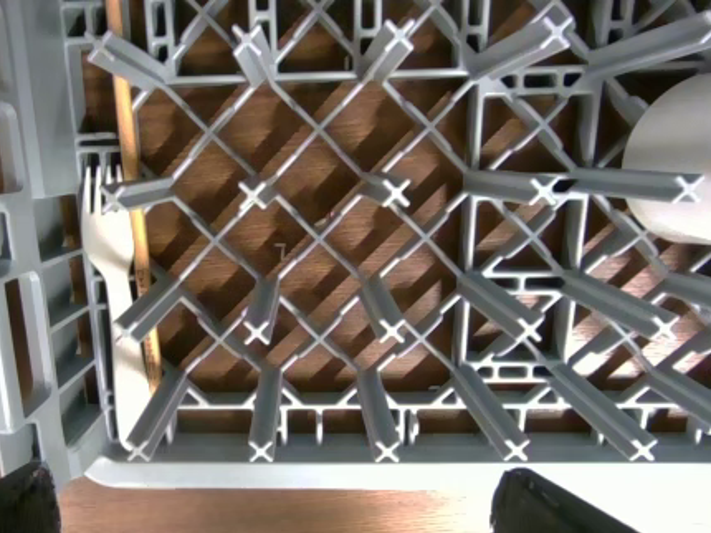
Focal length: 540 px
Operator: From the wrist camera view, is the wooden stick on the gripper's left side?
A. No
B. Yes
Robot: B
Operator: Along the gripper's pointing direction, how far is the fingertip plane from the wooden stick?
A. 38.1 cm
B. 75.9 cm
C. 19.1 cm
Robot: C
